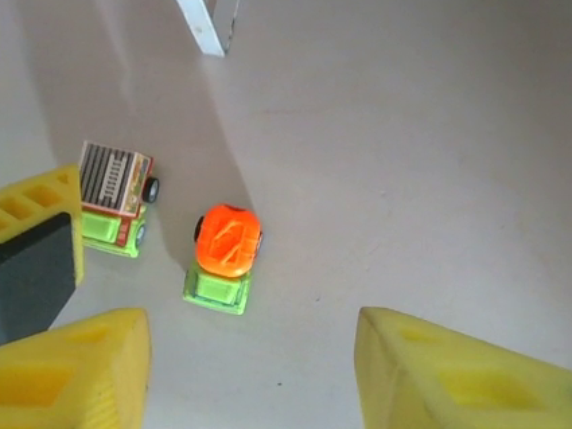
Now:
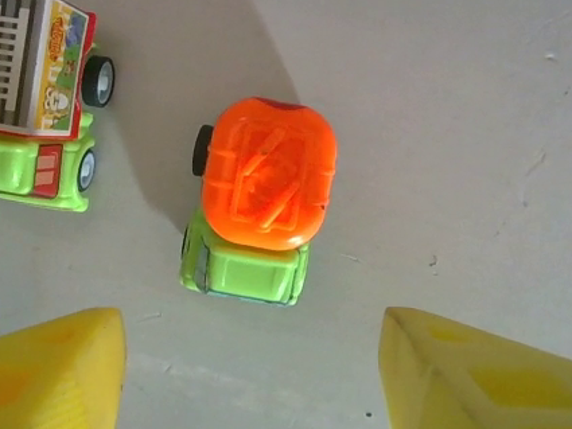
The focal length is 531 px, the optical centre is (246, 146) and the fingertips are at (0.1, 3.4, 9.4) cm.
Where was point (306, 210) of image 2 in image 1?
[242, 257]
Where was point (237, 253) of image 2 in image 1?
[210, 277]
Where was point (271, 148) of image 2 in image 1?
[228, 227]
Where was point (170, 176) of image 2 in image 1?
[181, 241]
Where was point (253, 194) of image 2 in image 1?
[219, 247]
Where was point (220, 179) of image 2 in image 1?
[204, 240]
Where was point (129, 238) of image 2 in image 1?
[158, 273]
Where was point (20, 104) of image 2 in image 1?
[118, 199]
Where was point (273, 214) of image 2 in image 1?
[227, 257]
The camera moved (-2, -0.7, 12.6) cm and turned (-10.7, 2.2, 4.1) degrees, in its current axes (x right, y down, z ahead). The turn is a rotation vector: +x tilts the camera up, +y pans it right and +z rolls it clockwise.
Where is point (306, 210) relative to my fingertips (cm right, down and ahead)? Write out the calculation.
Same point in image 1: (242, 257)
Lens distortion: small
Without the rotation = (242, 257) rotated by (10.7, -2.2, -4.1) degrees = (226, 157)
Disparity in x = 226 − 306 = -80 px
Pixels from centre = 226 − 246 = -20 px
Depth = (focal length × move right − pixels from centre × move ahead) / disparity = (531 × (-2) − (-20) × 12.6) / (-80) = (-1062 − (-252)) / (-80) = -810 / (-80) = 10.1 cm
Right of the camera = (x − centre x) × depth / focal length = (306 − 246) × 10.1 / 531 = 1.1 cm
Down from the camera = (y − centre y) × depth / focal length = (210 − 146) × 10.1 / 531 = 1.2 cm
From the fingertips = (right, down, depth) − fingertips = (1.1, 1.2, 10.1) − (0.1, 3.4, 9.4) = (1.0, -2.2, 0.7) cm
If I closed now, would that point be between the fingertips? no
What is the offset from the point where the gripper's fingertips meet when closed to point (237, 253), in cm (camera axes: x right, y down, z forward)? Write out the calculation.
Same point in image 1: (210, 277)
Lens distortion: small
Without the rotation = (210, 277) rotated by (10.7, -2.2, -4.1) degrees = (196, 178)
Disparity in y = 178 − 253 = -75 px
Pixels from centre = 178 − 146 = 32 px
Depth = (focal length × move down − pixels from centre × move ahead) / disparity = (531 × (-0.7) − 32 × 12.6) / (-75) = (-371.7 − 403.2) / (-75) = -774.9 / (-75) = 10.3 cm
Right of the camera = (x − centre x) × depth / focal length = (237 − 246) × 10.3 / 531 = -0.2 cm
Down from the camera = (y − centre y) × depth / focal length = (253 − 146) × 10.3 / 531 = 2.1 cm
From the fingertips = (right, down, depth) − fingertips = (-0.2, 2.1, 10.3) − (0.1, 3.4, 9.4) = (-0.3, -1.3, 0.9) cm
If I closed now, would that point be between the fingertips? maybe
